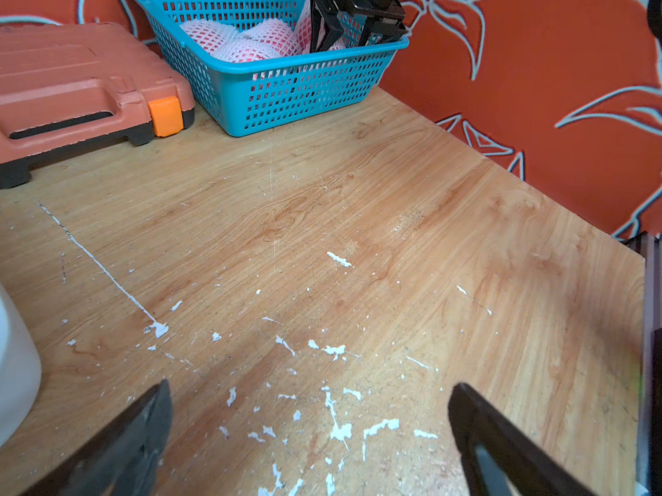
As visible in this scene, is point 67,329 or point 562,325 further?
point 562,325

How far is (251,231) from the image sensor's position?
0.944ft

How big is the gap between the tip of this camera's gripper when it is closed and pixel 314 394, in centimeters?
13.4

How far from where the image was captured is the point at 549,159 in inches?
20.87

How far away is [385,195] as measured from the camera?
376mm

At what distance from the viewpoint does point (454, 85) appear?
0.56m

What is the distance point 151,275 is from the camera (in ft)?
0.77

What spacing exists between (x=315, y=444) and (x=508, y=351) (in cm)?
20.6

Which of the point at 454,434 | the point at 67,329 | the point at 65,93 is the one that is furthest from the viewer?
the point at 65,93

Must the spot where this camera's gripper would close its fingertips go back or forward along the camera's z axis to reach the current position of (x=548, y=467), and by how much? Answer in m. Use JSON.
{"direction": "back", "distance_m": 0.029}

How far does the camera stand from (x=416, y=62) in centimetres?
58.6

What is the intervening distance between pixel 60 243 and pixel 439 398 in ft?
1.14

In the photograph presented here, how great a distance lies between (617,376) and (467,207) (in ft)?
0.74

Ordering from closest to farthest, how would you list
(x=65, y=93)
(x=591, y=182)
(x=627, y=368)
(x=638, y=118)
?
(x=65, y=93), (x=627, y=368), (x=638, y=118), (x=591, y=182)

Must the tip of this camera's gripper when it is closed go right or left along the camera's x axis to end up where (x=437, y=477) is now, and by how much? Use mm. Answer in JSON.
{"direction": "right", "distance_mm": 81}

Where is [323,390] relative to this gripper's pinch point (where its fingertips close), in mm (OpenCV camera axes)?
(0, 56, 124)

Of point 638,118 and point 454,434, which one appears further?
point 638,118

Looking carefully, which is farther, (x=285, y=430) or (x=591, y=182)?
(x=591, y=182)

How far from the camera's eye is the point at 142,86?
0.939 feet

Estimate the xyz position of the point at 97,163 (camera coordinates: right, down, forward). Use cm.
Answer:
(-25.6, -8.7, 28.5)

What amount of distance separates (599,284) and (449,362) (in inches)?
10.55

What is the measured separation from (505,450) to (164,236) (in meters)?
0.28

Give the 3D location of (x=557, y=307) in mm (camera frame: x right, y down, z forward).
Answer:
(256, 63, 337)

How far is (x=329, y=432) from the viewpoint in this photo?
0.676 ft

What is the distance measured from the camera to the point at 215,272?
252 millimetres

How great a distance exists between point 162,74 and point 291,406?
361 mm

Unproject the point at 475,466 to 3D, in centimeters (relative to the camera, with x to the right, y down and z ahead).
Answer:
(4.2, 6.0, 8.7)
